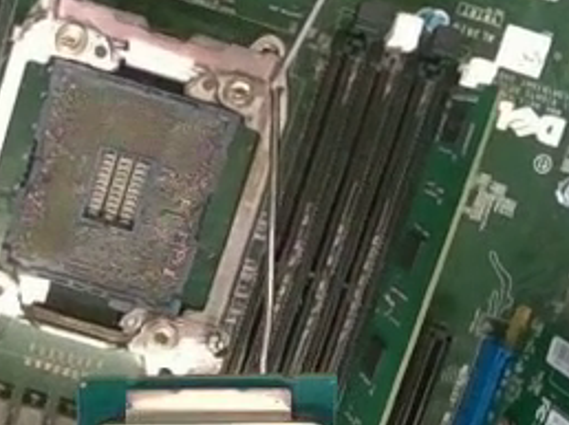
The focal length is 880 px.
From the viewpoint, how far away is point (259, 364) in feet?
0.815

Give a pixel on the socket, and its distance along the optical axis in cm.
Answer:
(120, 190), 23.5 cm

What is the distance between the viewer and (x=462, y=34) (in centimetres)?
24.5

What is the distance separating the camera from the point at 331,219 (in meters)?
0.244

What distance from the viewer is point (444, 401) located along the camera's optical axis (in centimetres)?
26.2

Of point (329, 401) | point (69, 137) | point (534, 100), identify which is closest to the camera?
point (329, 401)

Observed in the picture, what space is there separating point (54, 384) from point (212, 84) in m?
0.095

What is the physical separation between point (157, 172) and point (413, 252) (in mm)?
70

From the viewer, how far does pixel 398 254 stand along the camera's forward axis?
9.47 inches

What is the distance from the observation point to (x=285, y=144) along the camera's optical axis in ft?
0.792

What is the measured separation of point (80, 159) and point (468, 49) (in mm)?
110

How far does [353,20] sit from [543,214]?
0.080 metres

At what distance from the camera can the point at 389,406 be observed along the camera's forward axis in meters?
0.237

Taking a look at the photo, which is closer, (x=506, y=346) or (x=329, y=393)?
(x=329, y=393)

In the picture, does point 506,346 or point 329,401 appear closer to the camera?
point 329,401

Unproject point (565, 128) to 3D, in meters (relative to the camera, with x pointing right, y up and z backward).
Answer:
(0.077, 0.024, -0.254)

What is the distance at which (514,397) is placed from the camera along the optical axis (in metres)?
0.243

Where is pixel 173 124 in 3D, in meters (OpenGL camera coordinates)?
(-0.030, 0.024, -0.232)
